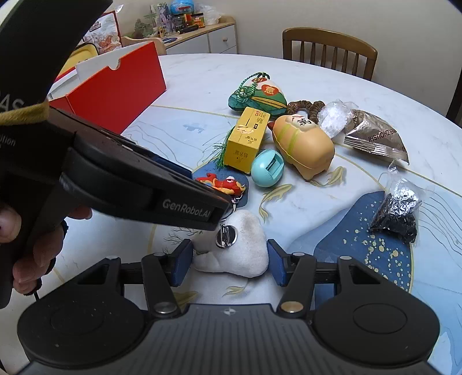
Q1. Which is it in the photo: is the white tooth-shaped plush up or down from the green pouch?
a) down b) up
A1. a

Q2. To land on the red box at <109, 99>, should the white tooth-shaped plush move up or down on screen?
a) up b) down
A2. a

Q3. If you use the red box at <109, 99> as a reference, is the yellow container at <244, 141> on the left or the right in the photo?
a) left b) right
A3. b

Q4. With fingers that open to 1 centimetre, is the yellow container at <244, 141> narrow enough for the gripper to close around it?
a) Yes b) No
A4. b

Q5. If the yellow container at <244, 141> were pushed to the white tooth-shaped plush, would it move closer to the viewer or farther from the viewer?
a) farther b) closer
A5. b

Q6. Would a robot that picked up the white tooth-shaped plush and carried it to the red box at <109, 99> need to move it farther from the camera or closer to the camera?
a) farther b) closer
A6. a

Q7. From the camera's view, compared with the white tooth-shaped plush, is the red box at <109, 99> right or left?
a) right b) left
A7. b

